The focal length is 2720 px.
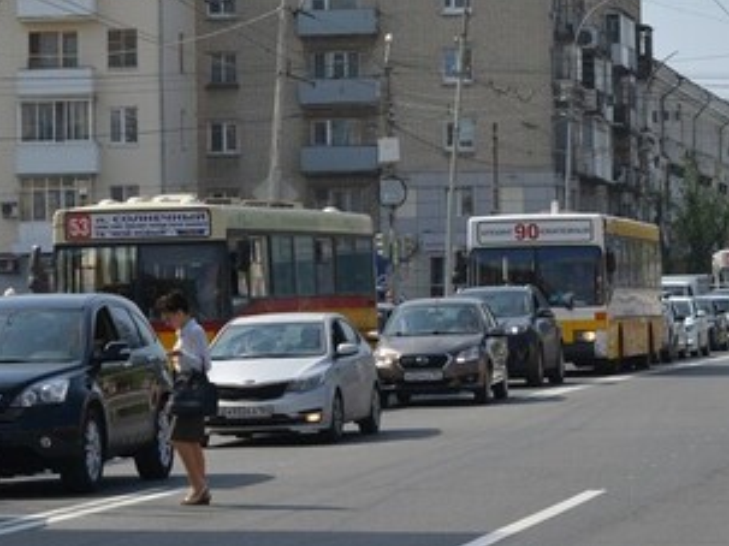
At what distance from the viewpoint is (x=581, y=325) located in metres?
51.5

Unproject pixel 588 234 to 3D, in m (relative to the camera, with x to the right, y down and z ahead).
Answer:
(4.20, -0.72, 50.95)

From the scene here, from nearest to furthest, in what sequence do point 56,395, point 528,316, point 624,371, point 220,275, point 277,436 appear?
point 56,395 → point 277,436 → point 220,275 → point 528,316 → point 624,371

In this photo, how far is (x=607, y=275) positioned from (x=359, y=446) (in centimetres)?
2235

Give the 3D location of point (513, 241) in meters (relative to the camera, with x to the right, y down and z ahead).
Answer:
(2.82, -0.59, 51.29)

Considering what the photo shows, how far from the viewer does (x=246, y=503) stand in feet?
71.2

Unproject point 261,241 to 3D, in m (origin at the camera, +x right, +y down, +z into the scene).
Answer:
(-1.57, -0.47, 41.24)

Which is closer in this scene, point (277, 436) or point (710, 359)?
point (277, 436)

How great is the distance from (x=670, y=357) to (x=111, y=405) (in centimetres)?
3812

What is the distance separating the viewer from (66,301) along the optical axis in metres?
24.7

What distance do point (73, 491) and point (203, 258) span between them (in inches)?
618

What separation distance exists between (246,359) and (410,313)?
31.4 ft

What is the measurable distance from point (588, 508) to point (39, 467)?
17.0 feet

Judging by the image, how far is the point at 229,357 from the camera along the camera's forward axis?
31482 mm

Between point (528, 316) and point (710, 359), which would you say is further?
point (710, 359)

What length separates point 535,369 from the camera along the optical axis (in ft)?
151

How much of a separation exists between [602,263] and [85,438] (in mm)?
28937

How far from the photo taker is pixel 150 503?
72.1 ft

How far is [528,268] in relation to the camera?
168 feet

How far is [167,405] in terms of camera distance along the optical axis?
25612 millimetres

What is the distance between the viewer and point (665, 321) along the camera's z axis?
60.1 m

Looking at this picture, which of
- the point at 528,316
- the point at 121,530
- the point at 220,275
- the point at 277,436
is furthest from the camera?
the point at 528,316

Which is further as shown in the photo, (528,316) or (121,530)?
(528,316)
